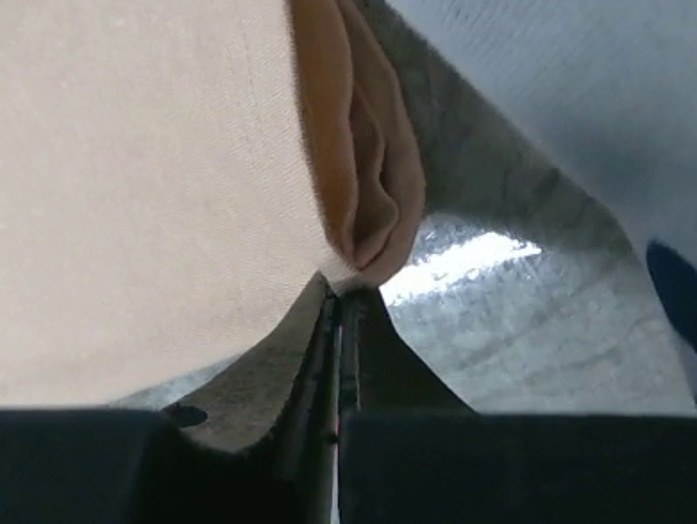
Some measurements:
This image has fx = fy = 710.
Q1. Compare the depth of pixel (272, 226) and pixel (49, 219). Which is farther?
A: pixel (272, 226) B: pixel (49, 219)
A1. B

Q2. Compare the depth of pixel (109, 4) and pixel (481, 494). Which is farther?
A: pixel (481, 494) B: pixel (109, 4)
A2. B

Q3. Compare the depth of pixel (469, 195) and pixel (510, 83). Which is farther?
A: pixel (469, 195) B: pixel (510, 83)
A3. A

Q4. Would pixel (531, 211) be more than 0.3 meters from the camera in this shot?
A: Yes B: No
A4. B

Q5. How far are pixel (469, 195) and pixel (49, 219) from each other?
A: 0.246 meters B: 0.146 meters C: 0.087 meters D: 0.414 meters
A5. B

Q6. Measure the straight-line distance from pixel (510, 83) to pixel (531, 211).
A: 0.093 meters B: 0.055 meters C: 0.159 meters D: 0.271 meters
A6. A

Q7. For the log: distance between pixel (272, 226) and pixel (481, 494)?
A: 0.159 meters B: 0.075 meters
A7. A

